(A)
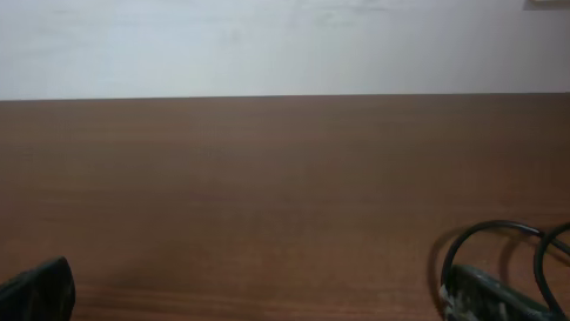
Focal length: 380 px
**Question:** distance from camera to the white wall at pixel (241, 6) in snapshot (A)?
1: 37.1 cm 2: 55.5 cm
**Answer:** 2

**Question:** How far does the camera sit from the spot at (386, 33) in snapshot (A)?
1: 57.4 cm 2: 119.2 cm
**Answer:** 1

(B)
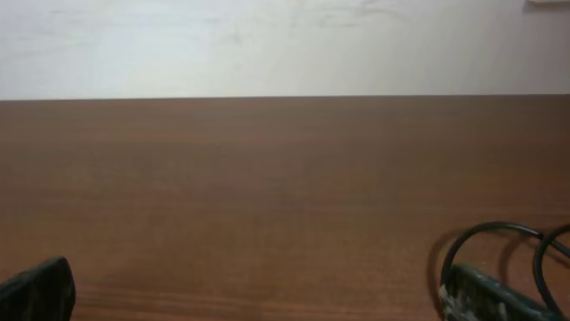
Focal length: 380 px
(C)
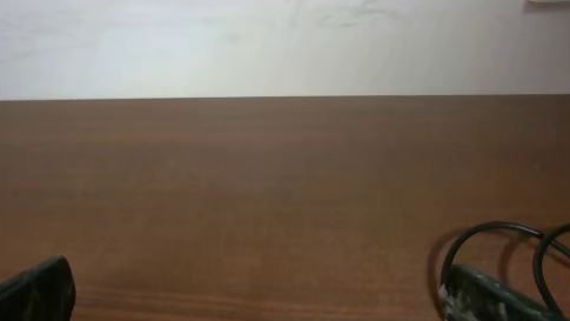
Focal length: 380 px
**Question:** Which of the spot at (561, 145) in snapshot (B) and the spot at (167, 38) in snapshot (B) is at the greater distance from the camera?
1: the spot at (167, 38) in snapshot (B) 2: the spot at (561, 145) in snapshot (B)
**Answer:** 1

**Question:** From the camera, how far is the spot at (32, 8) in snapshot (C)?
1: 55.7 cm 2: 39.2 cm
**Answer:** 1

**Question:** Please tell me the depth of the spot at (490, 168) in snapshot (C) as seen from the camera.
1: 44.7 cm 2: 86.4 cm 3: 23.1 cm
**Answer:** 1

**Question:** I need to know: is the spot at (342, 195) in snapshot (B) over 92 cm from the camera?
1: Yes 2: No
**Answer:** 2

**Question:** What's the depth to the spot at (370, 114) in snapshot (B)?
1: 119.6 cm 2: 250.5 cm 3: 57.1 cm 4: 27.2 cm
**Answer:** 3

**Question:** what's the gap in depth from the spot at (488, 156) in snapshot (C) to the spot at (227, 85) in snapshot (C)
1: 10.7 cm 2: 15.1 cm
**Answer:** 2

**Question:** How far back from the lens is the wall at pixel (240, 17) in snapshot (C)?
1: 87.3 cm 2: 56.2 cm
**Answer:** 2

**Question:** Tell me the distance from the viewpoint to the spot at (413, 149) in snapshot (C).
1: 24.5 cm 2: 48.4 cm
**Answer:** 2

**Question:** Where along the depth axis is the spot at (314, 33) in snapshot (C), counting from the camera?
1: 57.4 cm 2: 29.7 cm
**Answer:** 1

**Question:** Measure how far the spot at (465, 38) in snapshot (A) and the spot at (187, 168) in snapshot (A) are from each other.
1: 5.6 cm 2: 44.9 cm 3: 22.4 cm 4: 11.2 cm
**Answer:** 2

